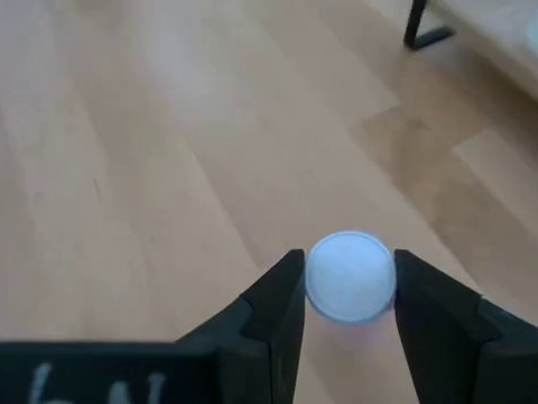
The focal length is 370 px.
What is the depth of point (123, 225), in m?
0.204
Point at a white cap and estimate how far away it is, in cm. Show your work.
Pixel: (351, 282)
Opposite edges: (350, 231), (350, 322)
Span in pixels = 322 − 231 = 91 px
True span ≈ 2.5 cm
Depth = focal length × true span / span in pixels = 370 × 2.5 / 91 = 10.2 cm
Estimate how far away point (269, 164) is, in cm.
22.6
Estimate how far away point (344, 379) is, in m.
0.167
